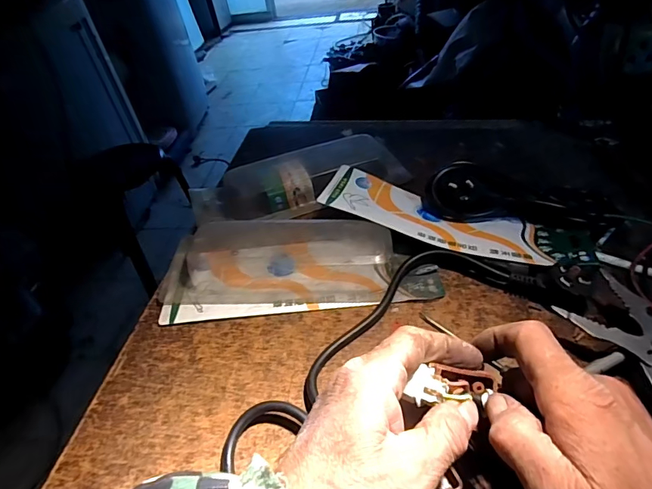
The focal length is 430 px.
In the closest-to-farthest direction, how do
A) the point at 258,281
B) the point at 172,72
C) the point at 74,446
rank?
the point at 74,446
the point at 258,281
the point at 172,72

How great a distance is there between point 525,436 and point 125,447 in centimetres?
25.7

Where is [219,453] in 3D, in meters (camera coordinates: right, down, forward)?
(-0.072, 0.141, 0.294)

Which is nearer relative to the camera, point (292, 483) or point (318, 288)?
point (292, 483)

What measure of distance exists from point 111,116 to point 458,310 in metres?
1.779

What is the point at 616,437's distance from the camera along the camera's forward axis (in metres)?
0.192

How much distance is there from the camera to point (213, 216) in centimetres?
47.3

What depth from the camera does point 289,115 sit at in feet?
8.566

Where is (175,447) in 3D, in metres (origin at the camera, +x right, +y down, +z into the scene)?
(-0.104, 0.140, 0.299)

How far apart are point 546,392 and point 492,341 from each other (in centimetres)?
4.6

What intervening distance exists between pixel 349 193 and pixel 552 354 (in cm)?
25.9

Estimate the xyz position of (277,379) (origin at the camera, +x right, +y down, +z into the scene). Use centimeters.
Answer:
(-3.7, 10.3, 33.1)

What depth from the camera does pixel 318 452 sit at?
20.4 centimetres

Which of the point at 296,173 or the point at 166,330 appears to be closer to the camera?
the point at 166,330

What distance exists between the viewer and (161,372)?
344mm

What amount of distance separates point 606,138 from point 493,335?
403mm

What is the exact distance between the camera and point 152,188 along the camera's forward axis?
78.28 inches

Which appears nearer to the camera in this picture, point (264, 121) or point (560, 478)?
point (560, 478)

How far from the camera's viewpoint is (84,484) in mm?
285

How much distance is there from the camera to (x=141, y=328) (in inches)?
14.79

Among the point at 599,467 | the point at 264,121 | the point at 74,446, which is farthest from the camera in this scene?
the point at 264,121

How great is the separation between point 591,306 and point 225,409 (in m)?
0.301

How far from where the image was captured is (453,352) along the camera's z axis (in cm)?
25.1
